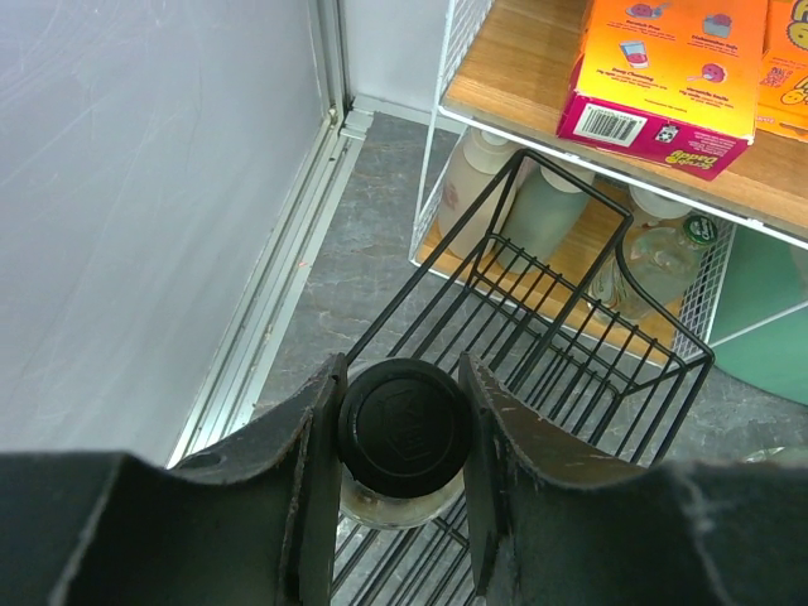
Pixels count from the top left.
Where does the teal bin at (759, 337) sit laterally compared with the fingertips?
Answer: right: 32.2 cm
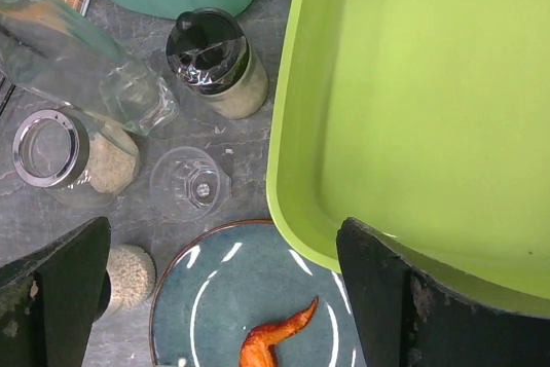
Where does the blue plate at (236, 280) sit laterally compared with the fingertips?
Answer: right: 1.2 cm
